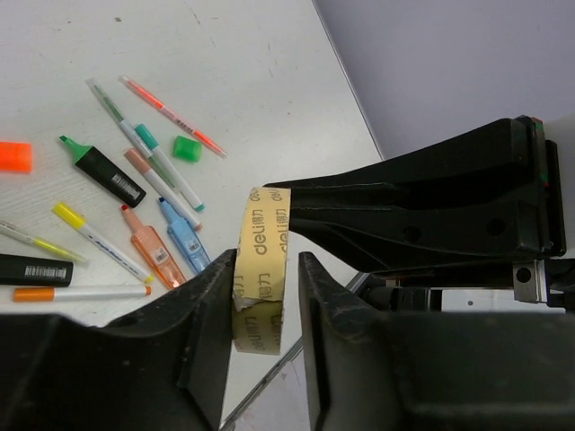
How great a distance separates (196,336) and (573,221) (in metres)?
0.14

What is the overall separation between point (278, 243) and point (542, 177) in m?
0.11

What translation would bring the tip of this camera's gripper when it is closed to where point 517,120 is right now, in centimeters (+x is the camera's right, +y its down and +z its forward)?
(10.7, -5.9, 0.0)

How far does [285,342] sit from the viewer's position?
1.666 feet

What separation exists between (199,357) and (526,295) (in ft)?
0.43

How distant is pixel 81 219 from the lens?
0.35 m

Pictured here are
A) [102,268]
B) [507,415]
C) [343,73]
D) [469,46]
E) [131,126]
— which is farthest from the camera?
[343,73]

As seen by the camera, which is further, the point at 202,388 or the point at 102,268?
the point at 102,268

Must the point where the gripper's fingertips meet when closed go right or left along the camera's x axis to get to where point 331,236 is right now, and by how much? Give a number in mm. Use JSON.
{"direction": "right", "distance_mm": 33}

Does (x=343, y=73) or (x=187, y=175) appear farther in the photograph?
(x=343, y=73)

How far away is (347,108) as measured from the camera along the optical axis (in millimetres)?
675

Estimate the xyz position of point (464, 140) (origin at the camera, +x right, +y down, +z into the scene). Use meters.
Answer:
(0.080, -0.034, 0.153)

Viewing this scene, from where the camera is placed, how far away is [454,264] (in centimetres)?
15.9

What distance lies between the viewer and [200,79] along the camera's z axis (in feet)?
1.56

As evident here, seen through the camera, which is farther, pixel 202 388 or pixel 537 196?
pixel 537 196

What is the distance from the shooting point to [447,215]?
0.493 feet

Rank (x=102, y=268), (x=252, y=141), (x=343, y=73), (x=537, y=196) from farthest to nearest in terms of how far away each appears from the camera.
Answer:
1. (x=343, y=73)
2. (x=252, y=141)
3. (x=102, y=268)
4. (x=537, y=196)

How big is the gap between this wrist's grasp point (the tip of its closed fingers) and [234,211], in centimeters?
33.8

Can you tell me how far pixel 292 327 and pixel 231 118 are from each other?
12.35 inches

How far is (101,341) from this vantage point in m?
0.04

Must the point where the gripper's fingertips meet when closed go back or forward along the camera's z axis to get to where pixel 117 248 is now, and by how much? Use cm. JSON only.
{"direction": "forward", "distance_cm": 22.2}

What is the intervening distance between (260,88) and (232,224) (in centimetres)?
22.2

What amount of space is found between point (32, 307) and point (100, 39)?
0.30 metres

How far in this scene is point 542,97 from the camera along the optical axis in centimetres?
56.2

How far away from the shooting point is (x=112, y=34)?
1.333 feet

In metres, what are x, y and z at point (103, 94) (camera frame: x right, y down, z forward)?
(-0.195, -0.137, 0.386)

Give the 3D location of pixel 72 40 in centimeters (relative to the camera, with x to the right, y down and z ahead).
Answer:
(-22.6, -19.3, 37.8)
